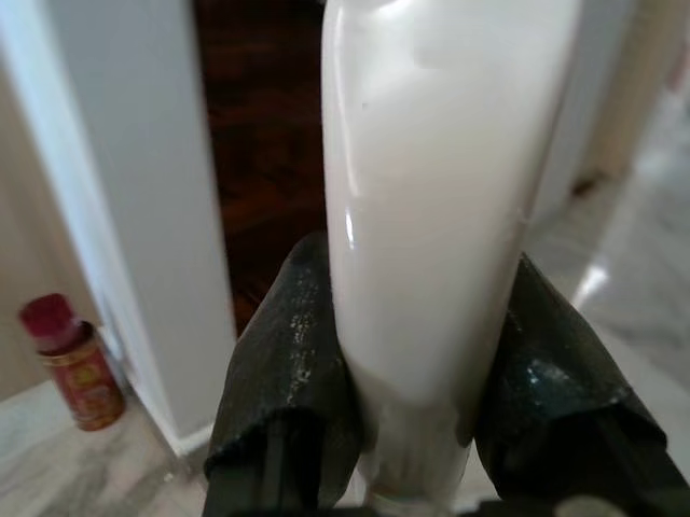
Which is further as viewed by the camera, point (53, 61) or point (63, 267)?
point (63, 267)

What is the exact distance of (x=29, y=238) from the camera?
872mm

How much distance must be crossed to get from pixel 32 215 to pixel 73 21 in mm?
565

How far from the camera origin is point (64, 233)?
0.903 m

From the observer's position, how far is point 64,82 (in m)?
0.456

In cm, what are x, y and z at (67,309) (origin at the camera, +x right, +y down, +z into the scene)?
(-52.7, 10.5, 82.8)

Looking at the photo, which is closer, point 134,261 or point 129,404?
point 134,261

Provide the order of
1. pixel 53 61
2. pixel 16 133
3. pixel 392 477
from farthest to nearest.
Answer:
pixel 16 133 > pixel 53 61 > pixel 392 477

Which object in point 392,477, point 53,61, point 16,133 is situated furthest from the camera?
point 16,133

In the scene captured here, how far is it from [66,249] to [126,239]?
46.7 centimetres

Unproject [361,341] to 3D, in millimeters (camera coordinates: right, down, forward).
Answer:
(2, 11, 57)

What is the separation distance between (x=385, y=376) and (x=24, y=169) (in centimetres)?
99.0

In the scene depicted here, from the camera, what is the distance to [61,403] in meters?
1.001

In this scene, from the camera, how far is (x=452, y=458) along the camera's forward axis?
6.8 cm

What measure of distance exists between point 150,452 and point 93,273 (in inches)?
15.33

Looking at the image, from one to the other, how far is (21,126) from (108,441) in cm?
65.0

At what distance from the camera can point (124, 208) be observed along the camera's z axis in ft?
1.796

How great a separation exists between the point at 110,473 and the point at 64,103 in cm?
73.1

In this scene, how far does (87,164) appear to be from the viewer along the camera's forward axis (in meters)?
0.513

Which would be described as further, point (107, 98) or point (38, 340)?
point (38, 340)

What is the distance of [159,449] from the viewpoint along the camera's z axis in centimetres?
91.0

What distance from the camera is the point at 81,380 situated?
33.75 inches

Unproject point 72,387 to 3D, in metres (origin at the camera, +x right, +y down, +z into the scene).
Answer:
(-0.537, 0.263, 0.860)
